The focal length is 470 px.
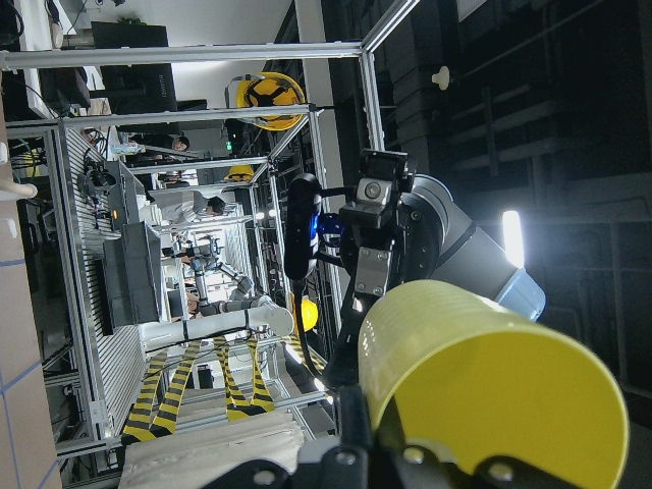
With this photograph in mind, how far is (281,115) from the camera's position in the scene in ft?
5.924

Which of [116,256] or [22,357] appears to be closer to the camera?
[22,357]

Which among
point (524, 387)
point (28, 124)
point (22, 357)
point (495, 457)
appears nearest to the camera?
point (495, 457)

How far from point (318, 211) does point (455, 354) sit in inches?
7.78

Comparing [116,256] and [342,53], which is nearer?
[342,53]

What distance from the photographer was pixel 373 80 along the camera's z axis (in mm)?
1279

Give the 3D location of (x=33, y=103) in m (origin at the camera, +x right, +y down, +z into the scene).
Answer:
(-0.996, -0.482, 1.586)

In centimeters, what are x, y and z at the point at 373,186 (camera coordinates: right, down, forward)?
(2.5, -3.3, 26.5)

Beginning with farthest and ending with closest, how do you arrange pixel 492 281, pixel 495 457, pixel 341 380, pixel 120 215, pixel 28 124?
pixel 120 215 → pixel 28 124 → pixel 492 281 → pixel 341 380 → pixel 495 457

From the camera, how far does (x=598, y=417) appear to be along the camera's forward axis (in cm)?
14.9

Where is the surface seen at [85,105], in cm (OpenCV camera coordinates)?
(-95.9, -55.6, 185.7)

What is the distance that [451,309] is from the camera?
0.157 meters

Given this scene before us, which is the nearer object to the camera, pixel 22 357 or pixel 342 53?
pixel 22 357

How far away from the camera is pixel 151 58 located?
1.146 meters

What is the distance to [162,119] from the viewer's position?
1.705m

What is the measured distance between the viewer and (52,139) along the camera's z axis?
5.440 ft

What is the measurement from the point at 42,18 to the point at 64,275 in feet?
3.100

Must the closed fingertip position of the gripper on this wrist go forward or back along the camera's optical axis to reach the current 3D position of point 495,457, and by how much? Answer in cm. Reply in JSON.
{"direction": "back", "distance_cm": 5.2}

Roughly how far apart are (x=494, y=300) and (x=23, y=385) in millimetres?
1013

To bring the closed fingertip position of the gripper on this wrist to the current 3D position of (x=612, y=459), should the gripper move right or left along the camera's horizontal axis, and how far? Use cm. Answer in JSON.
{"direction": "right", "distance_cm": 7.5}

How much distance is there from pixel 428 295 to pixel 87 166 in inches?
80.01

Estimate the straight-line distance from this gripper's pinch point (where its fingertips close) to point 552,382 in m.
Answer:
0.068

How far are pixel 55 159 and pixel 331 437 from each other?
1.847 m

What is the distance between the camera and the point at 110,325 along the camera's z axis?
6.188 ft

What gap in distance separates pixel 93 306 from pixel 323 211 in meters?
1.641

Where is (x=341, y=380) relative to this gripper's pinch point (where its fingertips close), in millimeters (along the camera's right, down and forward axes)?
(-5, 16, 99)

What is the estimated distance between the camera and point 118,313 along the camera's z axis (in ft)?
6.139
